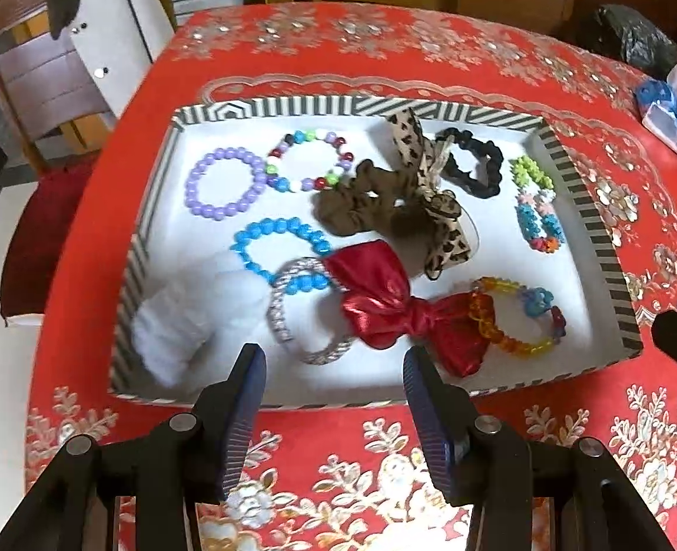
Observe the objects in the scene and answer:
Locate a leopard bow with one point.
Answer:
(431, 191)

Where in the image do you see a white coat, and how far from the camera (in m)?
(101,20), 0.482 m

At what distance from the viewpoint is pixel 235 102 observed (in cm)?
25.9

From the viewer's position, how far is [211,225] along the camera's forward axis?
0.24m

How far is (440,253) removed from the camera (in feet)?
0.67

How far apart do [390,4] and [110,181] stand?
0.87 metres

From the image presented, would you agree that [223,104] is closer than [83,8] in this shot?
Yes

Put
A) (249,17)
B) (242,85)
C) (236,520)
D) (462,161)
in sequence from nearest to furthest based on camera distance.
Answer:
(236,520), (462,161), (242,85), (249,17)

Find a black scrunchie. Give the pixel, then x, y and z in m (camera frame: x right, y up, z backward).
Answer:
(475, 167), at (0.118, 0.092, -0.286)

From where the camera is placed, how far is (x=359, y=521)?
16.7 cm

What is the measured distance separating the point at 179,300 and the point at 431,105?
24.1 cm

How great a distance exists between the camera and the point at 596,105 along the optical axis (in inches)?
14.97

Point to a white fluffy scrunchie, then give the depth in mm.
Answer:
(190, 320), 170 mm

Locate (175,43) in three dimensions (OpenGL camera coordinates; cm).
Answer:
(-22.0, 31.4, -38.2)

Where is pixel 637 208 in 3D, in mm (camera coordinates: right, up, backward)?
(326, 70, -291)

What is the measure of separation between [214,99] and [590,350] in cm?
39.8

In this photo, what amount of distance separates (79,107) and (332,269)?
2.685 ft

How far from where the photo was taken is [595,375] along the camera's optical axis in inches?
8.25

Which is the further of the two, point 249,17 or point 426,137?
point 249,17

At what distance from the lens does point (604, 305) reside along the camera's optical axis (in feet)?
0.71

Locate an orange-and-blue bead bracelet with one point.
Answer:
(520, 317)

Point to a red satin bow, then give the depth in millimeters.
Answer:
(396, 306), 203 millimeters

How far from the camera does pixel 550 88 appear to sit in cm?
37.8
